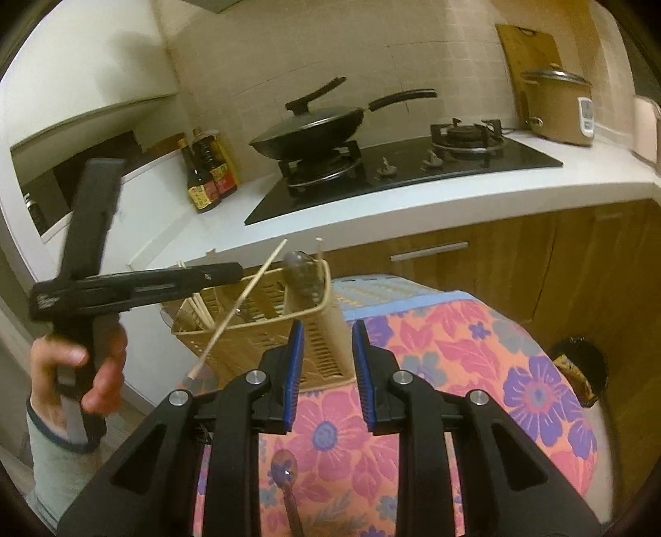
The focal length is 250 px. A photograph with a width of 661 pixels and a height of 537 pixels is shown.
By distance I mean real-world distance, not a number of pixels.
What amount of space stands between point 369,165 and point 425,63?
529 millimetres

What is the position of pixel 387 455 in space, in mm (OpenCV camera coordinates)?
(61, 197, 210)

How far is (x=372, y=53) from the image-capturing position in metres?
0.633

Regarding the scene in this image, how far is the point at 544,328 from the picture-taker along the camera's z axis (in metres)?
0.525

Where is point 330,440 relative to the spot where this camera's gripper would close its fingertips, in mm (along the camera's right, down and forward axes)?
(0, 159, 113)

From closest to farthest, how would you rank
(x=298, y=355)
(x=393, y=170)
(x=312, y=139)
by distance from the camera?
(x=298, y=355), (x=393, y=170), (x=312, y=139)

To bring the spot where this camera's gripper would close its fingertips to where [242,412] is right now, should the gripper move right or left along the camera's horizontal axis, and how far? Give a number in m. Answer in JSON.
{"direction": "left", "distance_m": 0.027}

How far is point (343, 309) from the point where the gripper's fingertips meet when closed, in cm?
27.0

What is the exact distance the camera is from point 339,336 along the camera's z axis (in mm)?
250

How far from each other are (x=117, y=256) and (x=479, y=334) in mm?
783

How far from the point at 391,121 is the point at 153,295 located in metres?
0.917

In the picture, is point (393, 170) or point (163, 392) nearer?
point (393, 170)

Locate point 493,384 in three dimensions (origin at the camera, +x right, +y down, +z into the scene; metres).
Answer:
(0.190, 0.134, 0.227)

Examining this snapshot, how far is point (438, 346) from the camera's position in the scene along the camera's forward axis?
0.968 ft

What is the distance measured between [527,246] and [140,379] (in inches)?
37.67

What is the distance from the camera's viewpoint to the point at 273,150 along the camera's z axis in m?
0.555

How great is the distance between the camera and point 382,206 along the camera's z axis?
0.398 meters

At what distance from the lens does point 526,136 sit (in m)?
0.560

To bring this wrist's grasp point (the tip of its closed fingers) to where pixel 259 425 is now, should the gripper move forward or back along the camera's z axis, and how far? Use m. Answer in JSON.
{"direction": "back", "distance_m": 0.064}

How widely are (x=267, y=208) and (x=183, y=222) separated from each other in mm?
393

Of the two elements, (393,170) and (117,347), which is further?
(393,170)

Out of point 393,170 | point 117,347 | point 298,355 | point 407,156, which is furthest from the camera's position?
point 407,156

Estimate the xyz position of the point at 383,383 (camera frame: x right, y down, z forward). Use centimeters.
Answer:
(1.8, 3.9, 7.8)

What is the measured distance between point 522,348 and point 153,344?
31.53 inches

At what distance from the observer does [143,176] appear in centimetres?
58.4

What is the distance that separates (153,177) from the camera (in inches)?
24.80

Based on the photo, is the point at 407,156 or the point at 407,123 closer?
the point at 407,156
